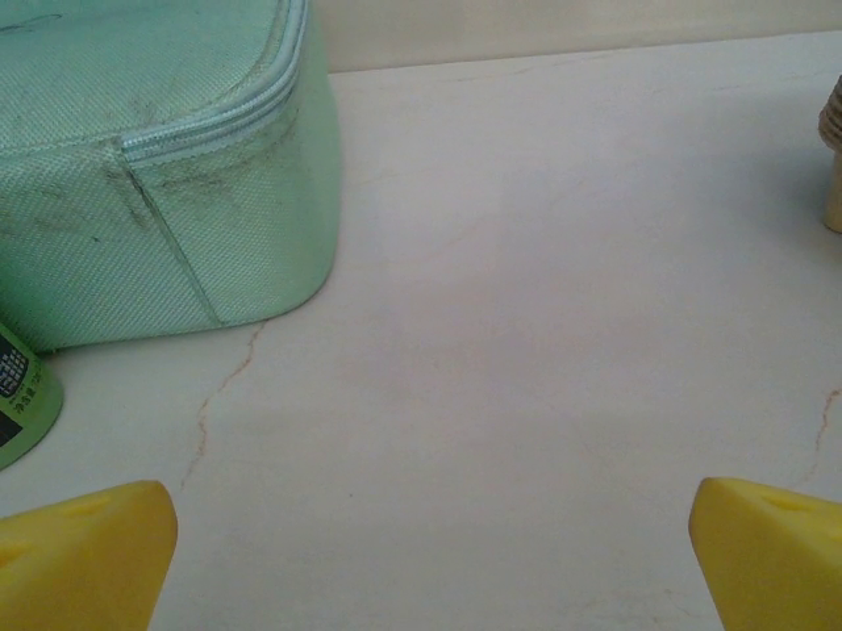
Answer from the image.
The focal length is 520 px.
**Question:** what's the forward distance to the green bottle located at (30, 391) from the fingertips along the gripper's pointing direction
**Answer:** 0.079 meters

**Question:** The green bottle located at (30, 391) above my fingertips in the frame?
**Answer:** yes

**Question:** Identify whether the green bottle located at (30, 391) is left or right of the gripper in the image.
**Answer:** left

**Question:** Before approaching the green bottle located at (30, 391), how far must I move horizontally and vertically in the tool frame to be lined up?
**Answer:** 0.139 meters left and 0.030 meters down

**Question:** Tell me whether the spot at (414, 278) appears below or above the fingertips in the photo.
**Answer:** above

